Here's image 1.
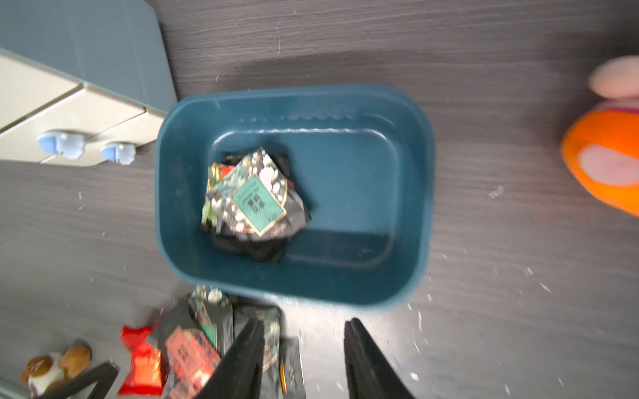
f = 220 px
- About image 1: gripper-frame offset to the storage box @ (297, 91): left 1 centimetre / up 8 centimetres / forward 14 centimetres
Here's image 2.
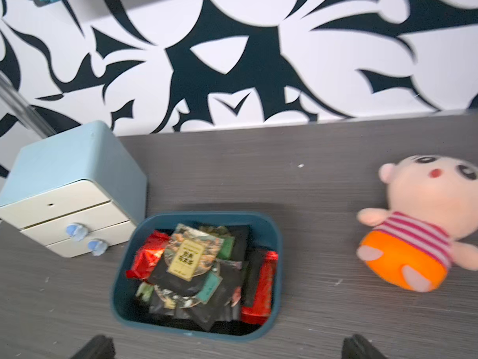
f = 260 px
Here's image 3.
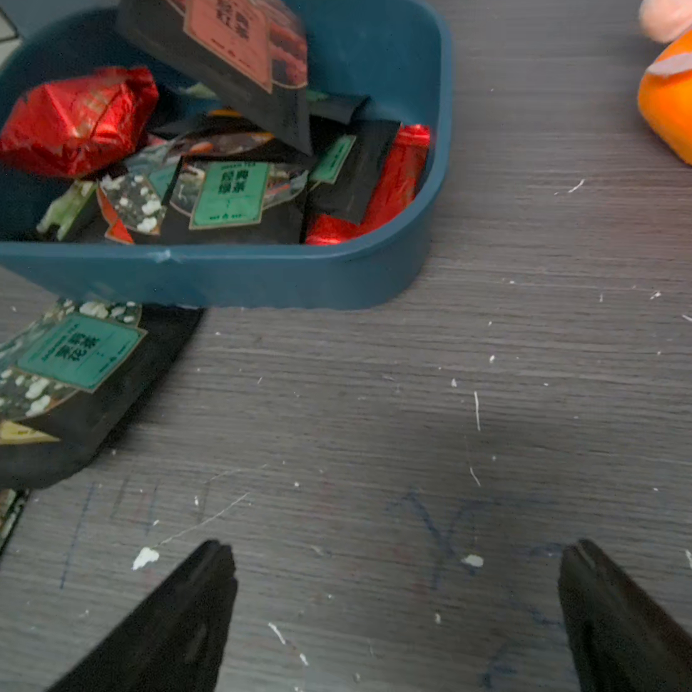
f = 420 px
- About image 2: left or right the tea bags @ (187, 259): left
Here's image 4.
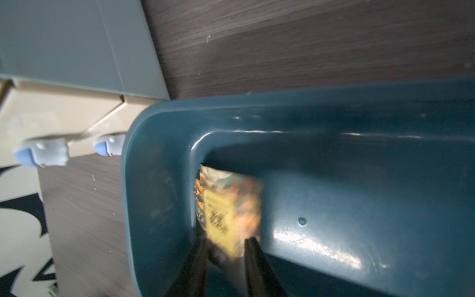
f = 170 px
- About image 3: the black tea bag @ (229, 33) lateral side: left
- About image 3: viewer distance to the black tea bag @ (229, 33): 18 centimetres
